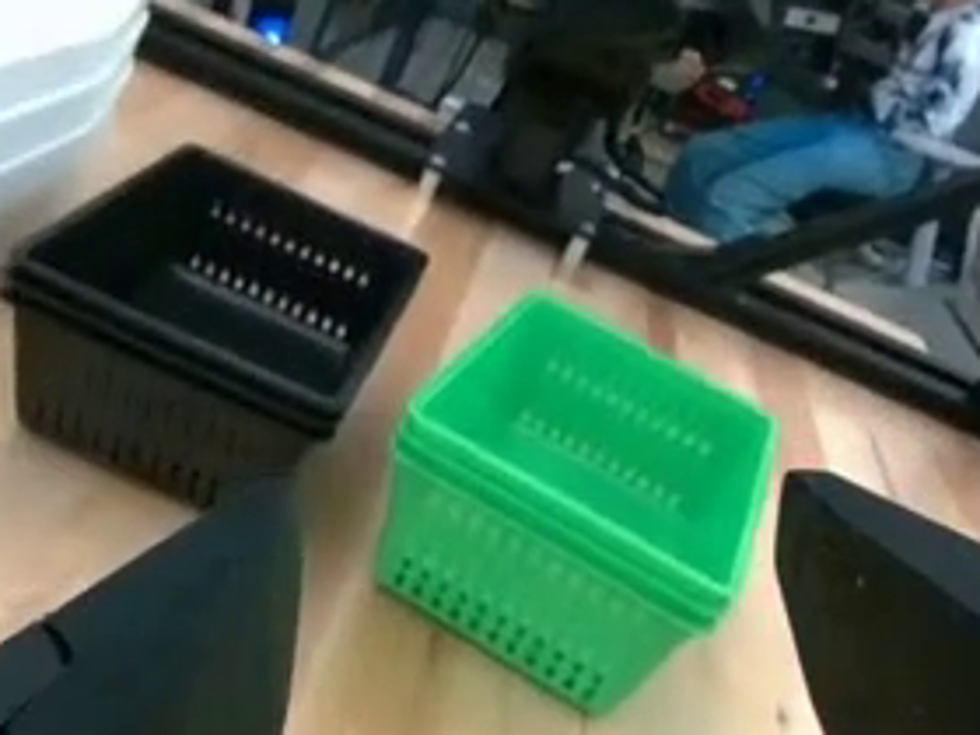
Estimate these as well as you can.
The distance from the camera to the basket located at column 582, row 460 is 48.8 centimeters.
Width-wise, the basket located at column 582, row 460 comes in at 11.1 centimeters.
